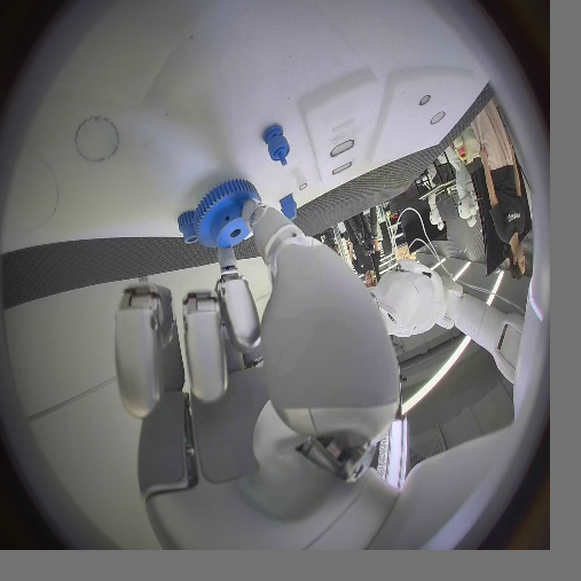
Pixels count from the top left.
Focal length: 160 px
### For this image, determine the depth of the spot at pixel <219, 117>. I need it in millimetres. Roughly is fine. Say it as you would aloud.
sixty-five millimetres

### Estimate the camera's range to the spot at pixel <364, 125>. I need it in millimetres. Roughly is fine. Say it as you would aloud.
ninety-two millimetres

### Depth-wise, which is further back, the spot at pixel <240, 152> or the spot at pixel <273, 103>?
the spot at pixel <240, 152>

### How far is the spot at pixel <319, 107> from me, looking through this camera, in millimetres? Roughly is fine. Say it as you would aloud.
seventy-three millimetres

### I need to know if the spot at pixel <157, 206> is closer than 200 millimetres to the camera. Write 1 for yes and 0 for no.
1

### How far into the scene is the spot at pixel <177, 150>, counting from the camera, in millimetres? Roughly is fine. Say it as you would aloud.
seventy-one millimetres

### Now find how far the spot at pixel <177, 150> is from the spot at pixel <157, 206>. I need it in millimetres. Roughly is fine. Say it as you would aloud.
fifty-three millimetres

